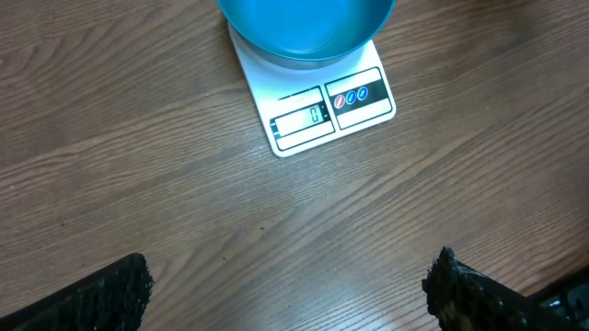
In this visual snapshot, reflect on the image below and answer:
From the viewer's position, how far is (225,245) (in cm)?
33.3

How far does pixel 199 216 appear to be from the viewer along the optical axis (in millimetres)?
334

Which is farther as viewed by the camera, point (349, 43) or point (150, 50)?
point (150, 50)

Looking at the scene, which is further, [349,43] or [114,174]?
[114,174]

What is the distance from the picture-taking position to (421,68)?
371 mm

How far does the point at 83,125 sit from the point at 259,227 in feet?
0.754

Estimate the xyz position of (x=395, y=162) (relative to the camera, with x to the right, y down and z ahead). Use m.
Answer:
(0.119, -0.005, 0.357)

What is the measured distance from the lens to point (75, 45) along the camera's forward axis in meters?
0.341

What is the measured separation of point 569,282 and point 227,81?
47.4 cm

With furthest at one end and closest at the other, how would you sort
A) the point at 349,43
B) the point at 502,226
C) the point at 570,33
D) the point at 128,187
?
the point at 570,33 > the point at 502,226 > the point at 128,187 > the point at 349,43

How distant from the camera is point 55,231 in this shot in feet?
1.052

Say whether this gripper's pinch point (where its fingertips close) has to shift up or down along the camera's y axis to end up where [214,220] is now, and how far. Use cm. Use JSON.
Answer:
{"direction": "down", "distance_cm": 2.7}

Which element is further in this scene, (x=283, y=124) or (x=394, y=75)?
(x=394, y=75)

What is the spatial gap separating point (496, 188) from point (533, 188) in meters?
0.049

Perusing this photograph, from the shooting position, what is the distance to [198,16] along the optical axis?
355mm

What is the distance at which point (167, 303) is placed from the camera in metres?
0.322

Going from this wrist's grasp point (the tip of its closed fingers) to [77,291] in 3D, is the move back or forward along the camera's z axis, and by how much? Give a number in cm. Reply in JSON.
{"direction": "back", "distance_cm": 2.7}

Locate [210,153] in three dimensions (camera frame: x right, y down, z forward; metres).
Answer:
(-0.097, -0.015, 0.341)

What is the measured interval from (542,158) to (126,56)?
0.522m

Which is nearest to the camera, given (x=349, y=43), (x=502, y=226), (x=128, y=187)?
(x=349, y=43)

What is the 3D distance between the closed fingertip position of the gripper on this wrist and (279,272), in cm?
25.5

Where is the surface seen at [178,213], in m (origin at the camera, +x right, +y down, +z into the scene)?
(-0.131, 0.053, 0.332)

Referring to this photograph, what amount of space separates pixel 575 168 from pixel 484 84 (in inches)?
6.21

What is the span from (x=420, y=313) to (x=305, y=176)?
0.208 m

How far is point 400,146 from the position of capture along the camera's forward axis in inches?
14.15

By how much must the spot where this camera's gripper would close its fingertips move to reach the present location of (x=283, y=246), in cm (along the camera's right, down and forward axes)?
(-1.2, 5.8, 24.3)

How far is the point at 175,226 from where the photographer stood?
1.085 ft
